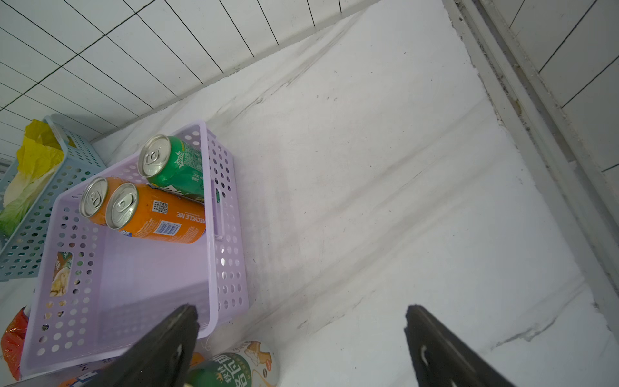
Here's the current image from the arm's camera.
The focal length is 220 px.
hand lateral shift for the orange can at (147, 213):
18.9 cm left
hand lateral shift for the lilac basket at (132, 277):
30.0 cm left
hand lateral shift for the green-and-gold can at (171, 160):
16.0 cm left
estimated depth of the orange can at (147, 213):
26.2 cm
the green-and-gold can at (171, 160) vertical offset from gripper line, tool frame:
0.4 cm up
forward gap from the gripper tips along the gripper's axis to the green-and-gold can at (171, 160):
18.8 cm
